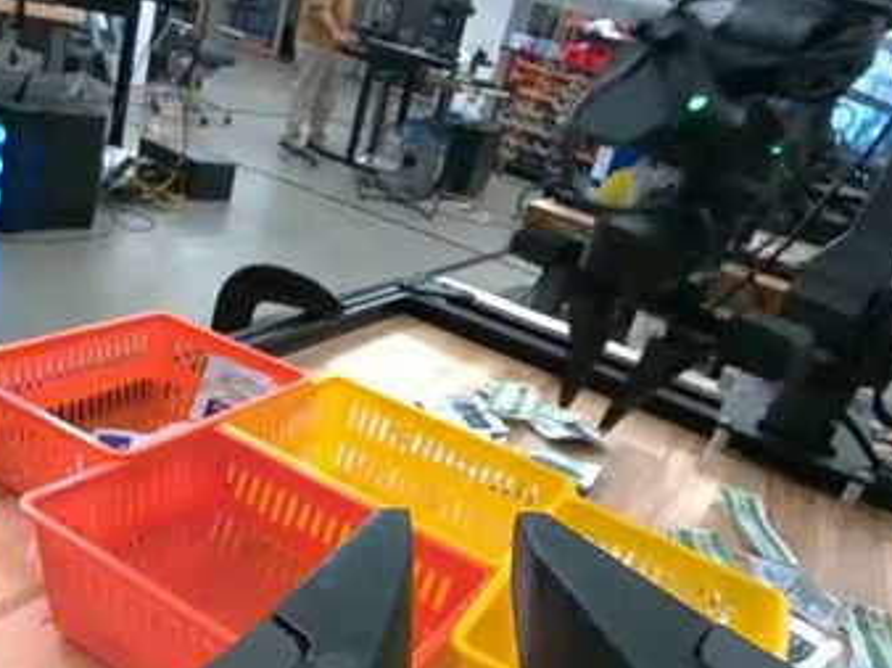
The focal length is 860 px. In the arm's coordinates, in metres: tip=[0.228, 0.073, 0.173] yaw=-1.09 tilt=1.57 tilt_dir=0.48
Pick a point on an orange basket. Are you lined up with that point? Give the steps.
Orange basket: pixel (80, 381)
Going straight down, the gripper lands: below the picture
Gap right in the picture ≈ -0.151 m
Gap up in the picture ≈ 0.347 m
Picture right, in the arm's axes = (cos(yaw), sin(yaw)) = (cos(-1.09), sin(-1.09)) = (0.462, -0.887)
Picture up, in the arm's axes = (-sin(yaw), cos(yaw)) = (0.887, 0.462)
Move = gap right · picture right + gap up · picture up = -0.151 · (0.462, -0.887) + 0.347 · (0.887, 0.462) = (0.238, 0.294) m
Goal = tip + move = (0.228, 0.073) + (0.238, 0.294) = (0.466, 0.367) m
Length of the move = √(0.238² + 0.294²) = 0.378 m
Lined up (within 0.02 m)? 0.378 ≥ 0.02, so no
